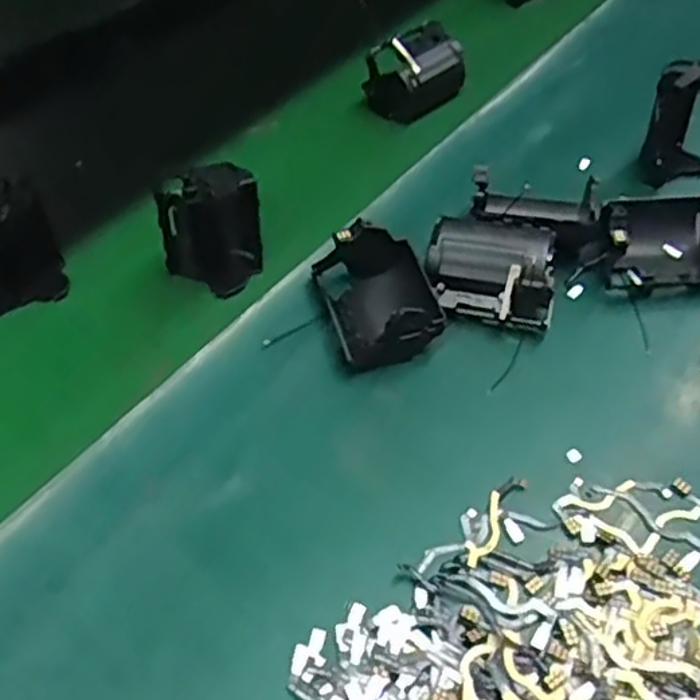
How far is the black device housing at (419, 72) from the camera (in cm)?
57.9
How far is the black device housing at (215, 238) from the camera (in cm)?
45.7
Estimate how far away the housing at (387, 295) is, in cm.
42.3
